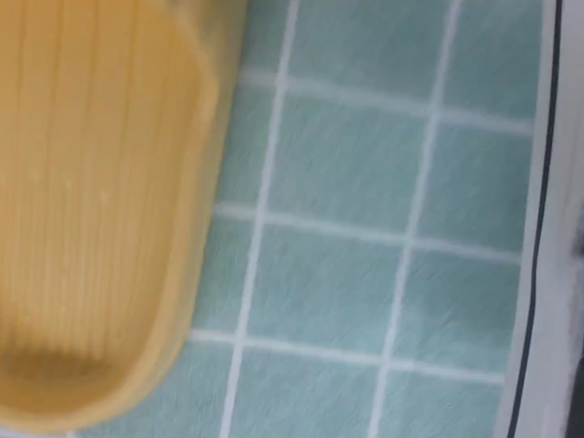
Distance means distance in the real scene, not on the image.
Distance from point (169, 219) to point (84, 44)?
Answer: 5.3 cm
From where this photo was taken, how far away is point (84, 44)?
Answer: 20.6 cm
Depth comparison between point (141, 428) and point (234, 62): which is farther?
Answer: point (141, 428)
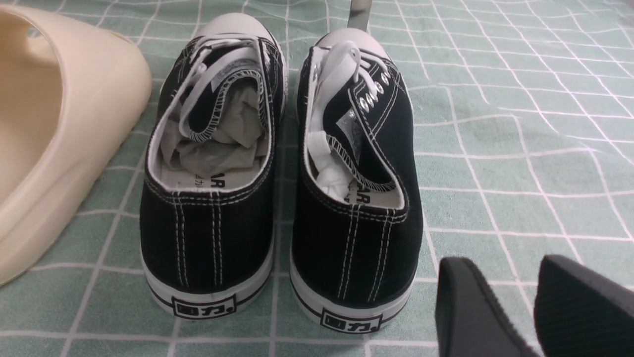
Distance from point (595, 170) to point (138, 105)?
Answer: 35.3 cm
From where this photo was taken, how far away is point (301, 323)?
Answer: 23.9 cm
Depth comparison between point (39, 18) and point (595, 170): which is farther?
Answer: point (595, 170)
